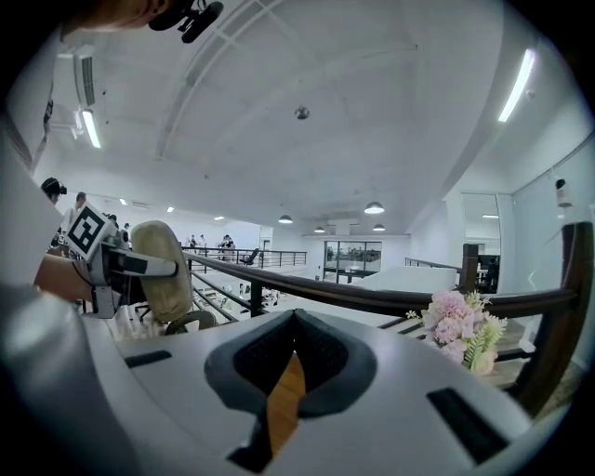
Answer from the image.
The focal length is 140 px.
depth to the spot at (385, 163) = 9.5 feet
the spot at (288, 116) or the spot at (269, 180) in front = the spot at (288, 116)
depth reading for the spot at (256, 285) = 2.5 feet
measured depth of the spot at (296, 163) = 11.3 feet
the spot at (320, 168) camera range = 11.7 feet
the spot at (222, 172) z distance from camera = 12.1 feet
